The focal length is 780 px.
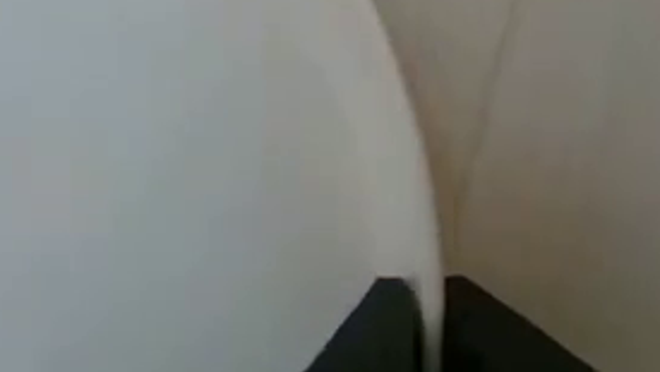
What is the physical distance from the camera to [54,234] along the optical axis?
135 millimetres

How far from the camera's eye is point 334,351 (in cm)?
8.1

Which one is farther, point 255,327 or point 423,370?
point 255,327

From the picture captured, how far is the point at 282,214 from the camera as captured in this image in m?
0.125

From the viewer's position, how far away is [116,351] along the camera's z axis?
0.432 feet

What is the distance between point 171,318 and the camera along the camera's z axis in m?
0.129

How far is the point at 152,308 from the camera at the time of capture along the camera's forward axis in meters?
0.130

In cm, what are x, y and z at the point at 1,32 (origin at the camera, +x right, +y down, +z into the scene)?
(-5.8, -2.7, 13.6)

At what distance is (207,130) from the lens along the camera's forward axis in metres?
0.128

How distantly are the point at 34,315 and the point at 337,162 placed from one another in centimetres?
6.0

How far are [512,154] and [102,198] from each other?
69 millimetres

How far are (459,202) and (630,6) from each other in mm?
40

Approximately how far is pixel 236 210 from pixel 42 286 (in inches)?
1.51

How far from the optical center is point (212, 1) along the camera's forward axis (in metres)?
0.127

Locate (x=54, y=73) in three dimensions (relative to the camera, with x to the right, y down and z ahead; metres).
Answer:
(-0.048, -0.019, 0.134)

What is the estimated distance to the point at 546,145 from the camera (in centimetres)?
11.9

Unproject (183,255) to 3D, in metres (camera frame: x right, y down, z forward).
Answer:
(-0.024, 0.011, 0.129)

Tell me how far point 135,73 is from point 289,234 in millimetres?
38
